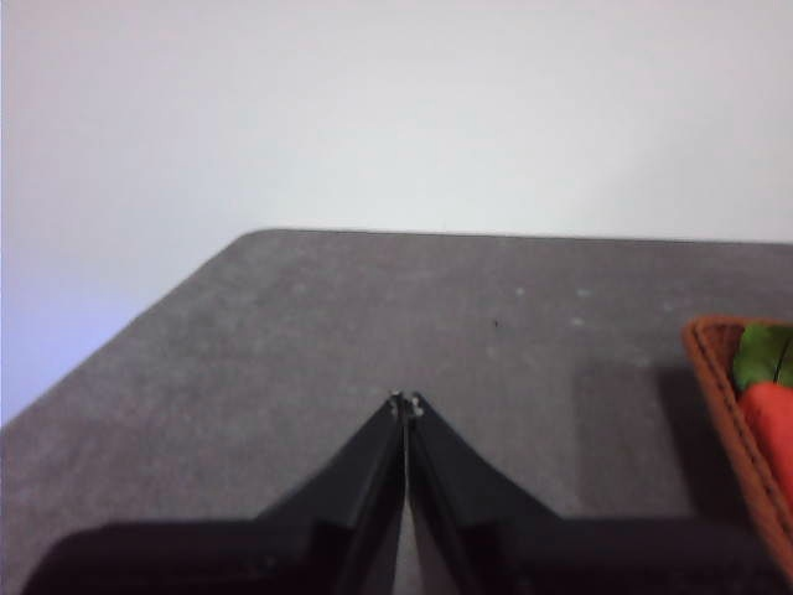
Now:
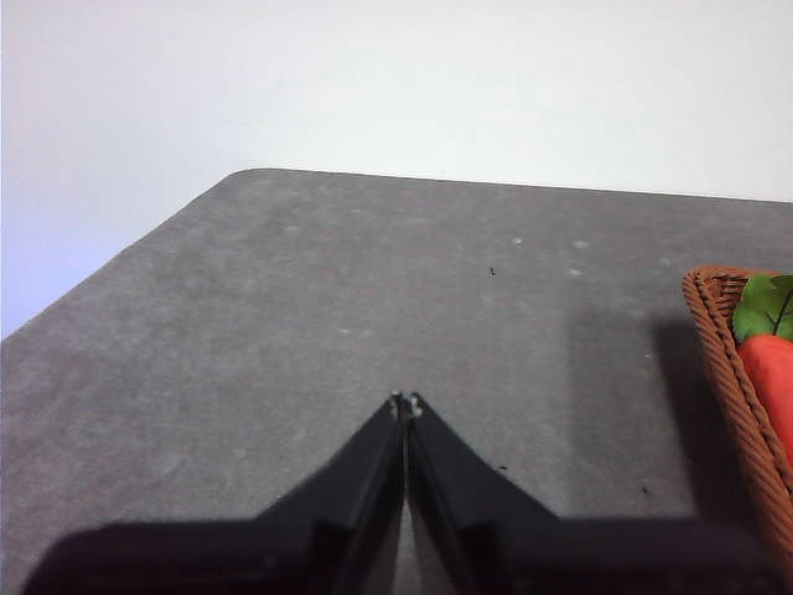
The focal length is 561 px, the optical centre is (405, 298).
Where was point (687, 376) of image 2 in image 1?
[692, 424]
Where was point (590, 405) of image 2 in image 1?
[597, 458]
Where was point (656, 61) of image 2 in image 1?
[645, 115]
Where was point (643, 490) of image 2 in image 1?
hidden
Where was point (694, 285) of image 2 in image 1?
[693, 336]
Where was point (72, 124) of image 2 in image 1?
[89, 194]
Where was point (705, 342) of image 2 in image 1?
[706, 393]
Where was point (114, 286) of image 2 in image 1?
[129, 352]
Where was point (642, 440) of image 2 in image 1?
[650, 493]
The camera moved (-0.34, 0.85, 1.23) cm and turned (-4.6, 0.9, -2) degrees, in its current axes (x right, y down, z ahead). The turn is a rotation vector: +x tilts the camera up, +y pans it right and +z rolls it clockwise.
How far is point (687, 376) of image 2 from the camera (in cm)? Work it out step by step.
In image 1: (692, 424)
Lens distortion: small
Corrected for the turn = (692, 424) rotated by (4.6, -0.9, 2) degrees = (673, 386)
Parallax in x = 673 - 687 = -14 px
Pixels from centre = 673 - 405 = 268 px
Depth = (focal length * move right - pixels from centre * move ahead) / parallax = (561 * (-0.34) - 268 * 1.23) / (-14) = (-190.74 - 329.64) / (-14) = -520.38 / (-14) = 37.2 cm
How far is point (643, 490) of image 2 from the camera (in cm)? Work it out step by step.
In image 1: hidden, so can't triangulate
Depth ~ 29.1 cm
